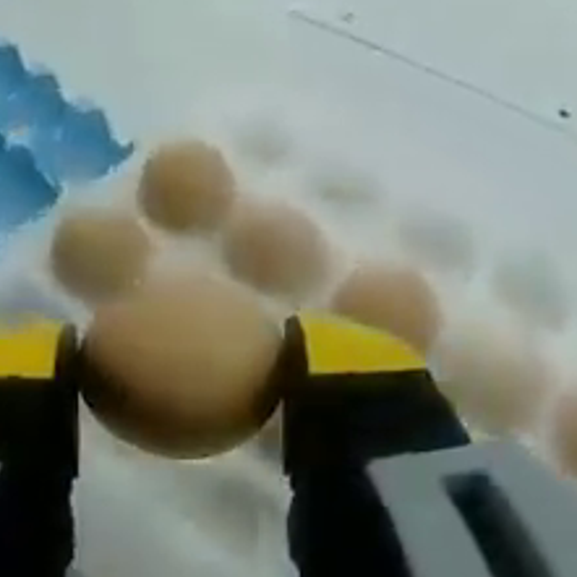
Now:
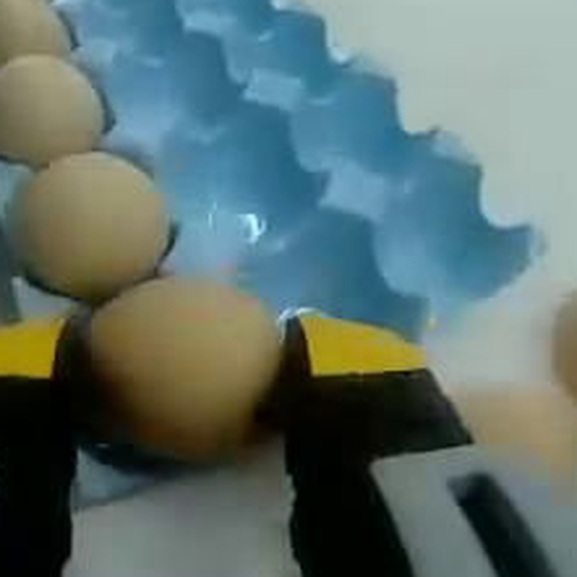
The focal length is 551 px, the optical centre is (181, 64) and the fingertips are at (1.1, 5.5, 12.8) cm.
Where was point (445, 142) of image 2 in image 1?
[136, 146]
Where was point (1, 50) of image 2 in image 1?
out of view
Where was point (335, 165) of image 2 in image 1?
[67, 179]
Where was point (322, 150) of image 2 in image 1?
[58, 171]
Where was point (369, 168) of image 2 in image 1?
[93, 176]
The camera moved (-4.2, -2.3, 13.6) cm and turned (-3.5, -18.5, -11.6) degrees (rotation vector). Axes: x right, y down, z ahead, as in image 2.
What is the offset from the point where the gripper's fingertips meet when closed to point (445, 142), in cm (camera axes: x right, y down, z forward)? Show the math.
Match in image 1: (136, 146)
Lens distortion: too large to triangulate
Depth by eye ≈ 17.0 cm
Right of the camera ≈ 8.9 cm
Down from the camera ≈ 2.6 cm
From the fingertips = (right, down, depth) - fingertips = (8.9, 2.6, 17.0) - (1.1, 5.5, 12.8) = (7.8, -2.9, 4.2) cm
Would the fingertips close on that exact spot? no
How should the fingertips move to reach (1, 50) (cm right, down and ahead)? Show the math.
Match in image 1: out of view, so can't triangulate
Depth by eye ≈ 19.6 cm
Right of the camera ≈ -6.7 cm
Down from the camera ≈ -0.5 cm
From the fingertips = (right, down, depth) - fingertips = (-6.7, -0.5, 19.6) - (1.1, 5.5, 12.8) = (-7.8, -6.0, 6.8) cm
Would the fingertips close on that exact spot? no
